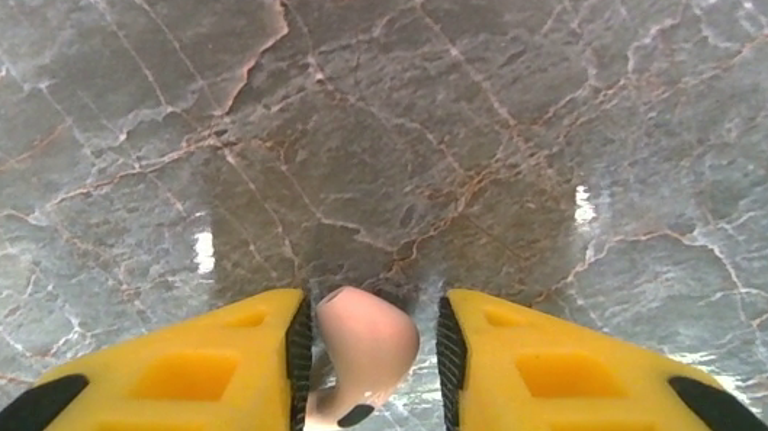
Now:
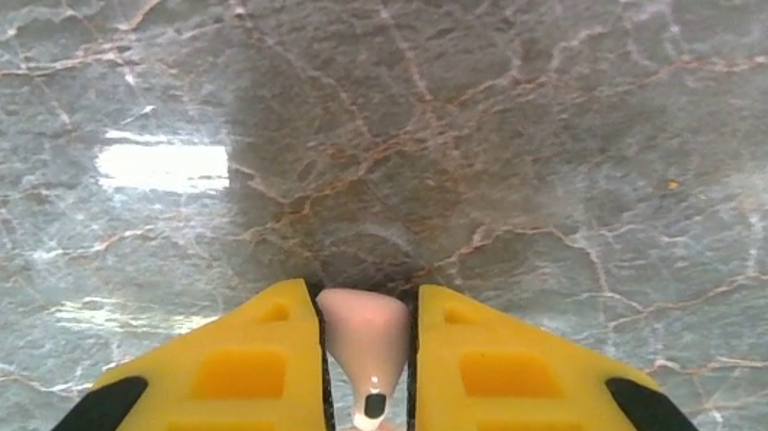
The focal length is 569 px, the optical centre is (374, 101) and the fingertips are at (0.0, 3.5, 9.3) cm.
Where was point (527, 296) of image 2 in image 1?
[655, 305]
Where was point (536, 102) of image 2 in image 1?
[621, 106]
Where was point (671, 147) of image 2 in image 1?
out of view
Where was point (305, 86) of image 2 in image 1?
[392, 134]
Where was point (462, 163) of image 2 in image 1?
[559, 180]
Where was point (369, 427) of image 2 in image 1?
out of view
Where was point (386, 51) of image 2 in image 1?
[463, 86]
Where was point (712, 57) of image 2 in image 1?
out of view
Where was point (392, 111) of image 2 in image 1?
[479, 142]
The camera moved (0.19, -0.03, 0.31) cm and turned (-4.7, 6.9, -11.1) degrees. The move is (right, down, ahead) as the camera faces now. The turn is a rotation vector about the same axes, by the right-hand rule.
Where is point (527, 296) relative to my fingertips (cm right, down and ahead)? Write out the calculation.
Match in image 1: (655, 305)
Lens distortion: small, but the shift is too small to rely on once the turn is undone
Depth by eye ≈ 9.3 cm
Right of the camera = (x - centre x) × depth / focal length = (527 - 374) × 9.3 / 569 = 2.5 cm
Down from the camera = (y - centre y) × depth / focal length = (296 - 101) × 9.3 / 569 = 3.2 cm
Offset = (right, down, depth) - fingertips = (2.5, 3.2, 9.3) - (0.0, 3.5, 9.3) = (2.5, -0.3, 0.0) cm
Would the fingertips close on that exact spot? maybe
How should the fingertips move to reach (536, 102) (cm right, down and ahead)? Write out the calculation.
Match in image 1: (621, 106)
Lens distortion: small
Corrected for the turn = (621, 106) rotated by (4.7, -6.9, 11.1) degrees = (543, 99)
Shift in x = 543 - 536 = 7 px, too small to triangulate
Depth by eye ≈ 7.8 cm
Right of the camera = (x - centre x) × depth / focal length = (536 - 374) × 7.8 / 569 = 2.2 cm
Down from the camera = (y - centre y) × depth / focal length = (102 - 101) × 7.8 / 569 = 0.0 cm
Offset = (right, down, depth) - fingertips = (2.2, 0.0, 7.8) - (0.0, 3.5, 9.3) = (2.2, -3.5, -1.5) cm
Would the fingertips close on that exact spot? no
